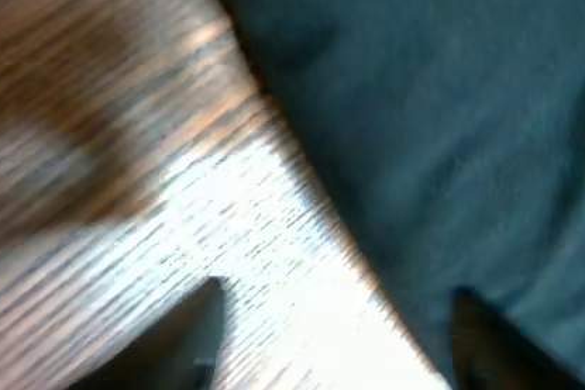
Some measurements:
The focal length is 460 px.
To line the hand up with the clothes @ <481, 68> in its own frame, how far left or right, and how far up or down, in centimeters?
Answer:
Right 4.4 cm, up 2.9 cm
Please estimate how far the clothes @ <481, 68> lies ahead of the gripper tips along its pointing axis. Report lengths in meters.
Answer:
0.067 m
